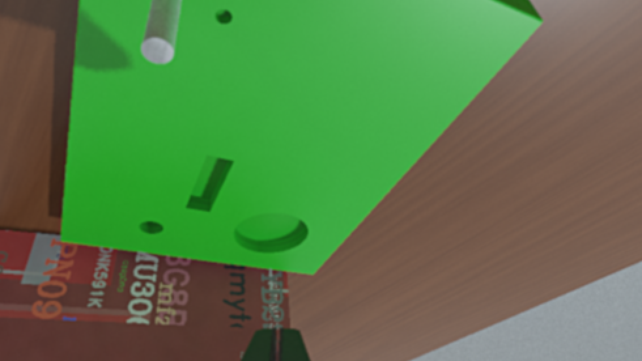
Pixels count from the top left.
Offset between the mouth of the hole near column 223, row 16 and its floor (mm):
4
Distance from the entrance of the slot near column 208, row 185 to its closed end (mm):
8
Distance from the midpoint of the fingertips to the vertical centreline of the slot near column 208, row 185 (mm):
51
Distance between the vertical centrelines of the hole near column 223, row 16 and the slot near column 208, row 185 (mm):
83
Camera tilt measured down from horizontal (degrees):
38
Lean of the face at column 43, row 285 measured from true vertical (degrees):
0
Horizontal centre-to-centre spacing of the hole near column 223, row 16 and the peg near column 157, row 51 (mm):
20
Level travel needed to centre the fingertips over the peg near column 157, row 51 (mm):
61
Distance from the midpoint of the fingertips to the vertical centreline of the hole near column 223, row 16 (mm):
41
